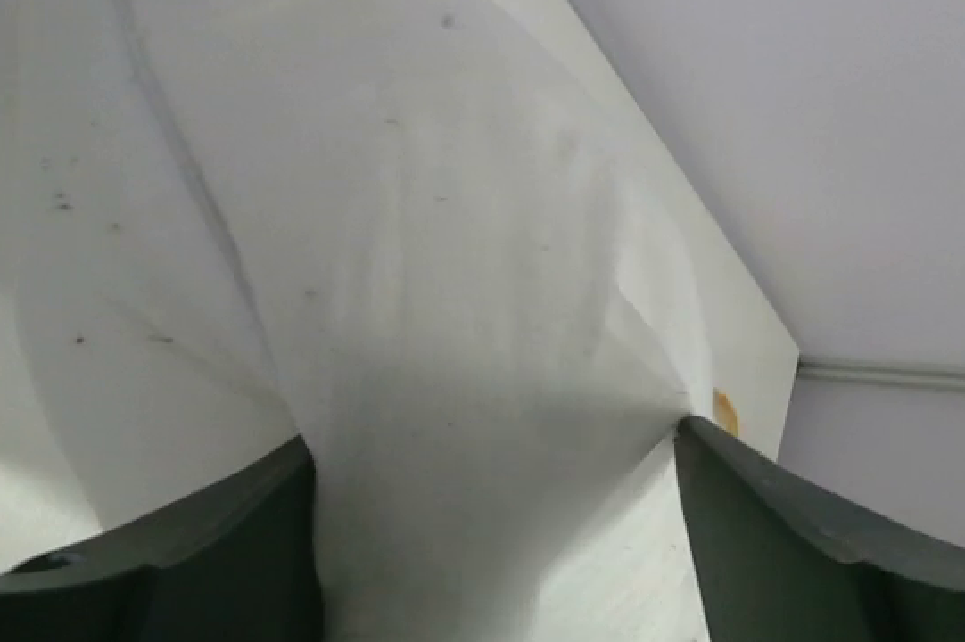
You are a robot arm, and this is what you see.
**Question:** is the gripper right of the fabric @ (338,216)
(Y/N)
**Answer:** Y

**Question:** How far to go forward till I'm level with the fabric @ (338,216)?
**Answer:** 3.0 cm forward.

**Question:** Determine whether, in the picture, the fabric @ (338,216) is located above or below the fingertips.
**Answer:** Above.

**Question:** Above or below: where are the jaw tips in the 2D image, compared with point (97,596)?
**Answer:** Above.

